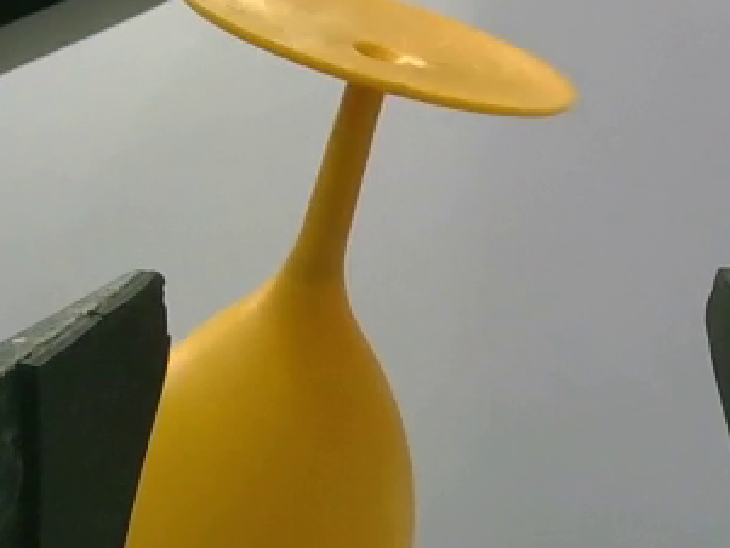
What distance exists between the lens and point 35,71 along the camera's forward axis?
831mm

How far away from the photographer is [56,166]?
810mm

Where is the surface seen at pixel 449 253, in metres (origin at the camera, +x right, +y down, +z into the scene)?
(0.071, -0.018, 0.791)

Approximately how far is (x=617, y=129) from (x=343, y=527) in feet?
2.257

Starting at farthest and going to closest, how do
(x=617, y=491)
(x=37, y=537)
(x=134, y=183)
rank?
(x=134, y=183) → (x=617, y=491) → (x=37, y=537)

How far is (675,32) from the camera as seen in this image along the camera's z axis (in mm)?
839

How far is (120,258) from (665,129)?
0.474 metres

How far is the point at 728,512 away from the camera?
74.9 centimetres

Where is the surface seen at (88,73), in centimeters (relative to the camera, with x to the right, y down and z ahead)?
(-23.4, -17.1, 83.0)

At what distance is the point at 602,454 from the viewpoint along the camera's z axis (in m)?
0.757

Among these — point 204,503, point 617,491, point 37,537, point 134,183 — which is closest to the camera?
point 37,537

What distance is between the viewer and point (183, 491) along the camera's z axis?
0.189 meters

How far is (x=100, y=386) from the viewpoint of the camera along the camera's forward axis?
128mm

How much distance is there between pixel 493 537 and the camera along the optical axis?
74.3 cm

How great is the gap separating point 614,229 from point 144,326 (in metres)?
0.698

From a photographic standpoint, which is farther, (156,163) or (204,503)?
(156,163)

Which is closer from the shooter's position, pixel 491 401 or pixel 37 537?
pixel 37 537

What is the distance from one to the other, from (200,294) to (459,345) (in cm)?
21.0

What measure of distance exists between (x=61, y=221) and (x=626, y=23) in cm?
51.7

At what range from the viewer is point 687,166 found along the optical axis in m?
0.811

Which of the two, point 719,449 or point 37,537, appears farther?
point 719,449

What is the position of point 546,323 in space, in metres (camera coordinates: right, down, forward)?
(0.149, 0.040, 0.779)

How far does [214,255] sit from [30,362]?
0.688m
